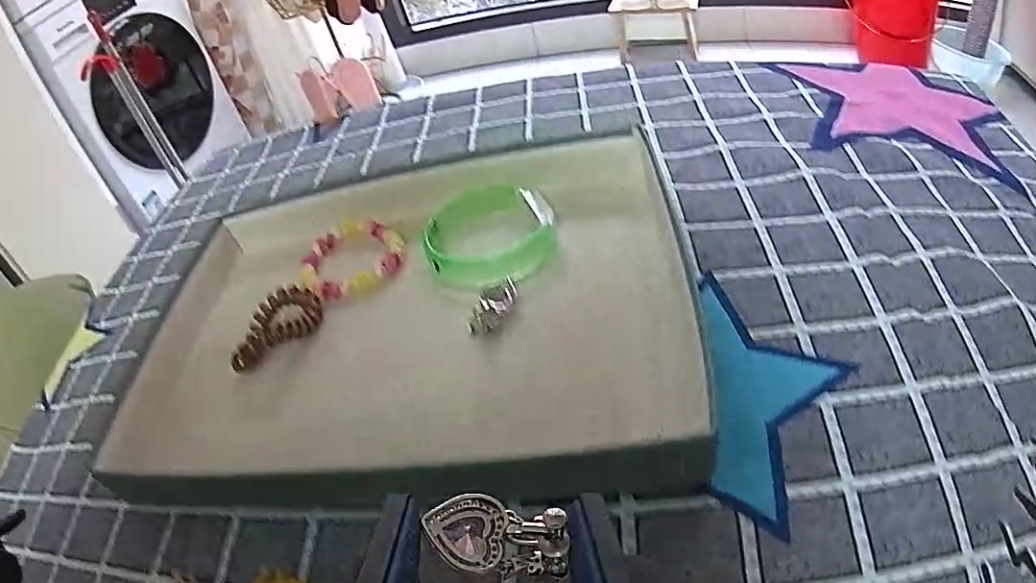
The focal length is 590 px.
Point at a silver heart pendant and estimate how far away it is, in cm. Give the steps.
Location: (466, 526)
Edges: (459, 569), (468, 494)
Apparent span = sqrt((468 - 459)^2 + (569 - 494)^2) = 76 px
Physical span: about 1.7 cm
Depth = focal length * physical span / apparent span = 590 * 1.7 / 76 = 13.2 cm
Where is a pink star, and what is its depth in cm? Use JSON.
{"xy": [887, 102], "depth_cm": 33.5}
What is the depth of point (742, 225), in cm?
28.8
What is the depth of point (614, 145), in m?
0.316
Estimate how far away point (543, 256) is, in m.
0.298
